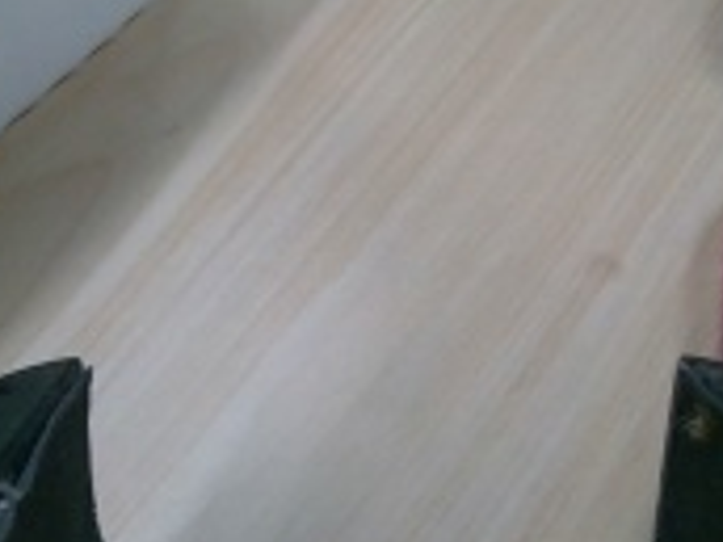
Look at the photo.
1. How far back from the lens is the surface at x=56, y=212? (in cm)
16.5 cm
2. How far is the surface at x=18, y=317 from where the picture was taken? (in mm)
152 mm
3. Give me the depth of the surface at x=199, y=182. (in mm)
173 mm
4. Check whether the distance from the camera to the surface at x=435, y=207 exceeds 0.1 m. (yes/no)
Yes
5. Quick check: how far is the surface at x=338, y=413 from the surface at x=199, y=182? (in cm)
5.3 cm
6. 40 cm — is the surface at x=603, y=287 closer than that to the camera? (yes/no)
Yes
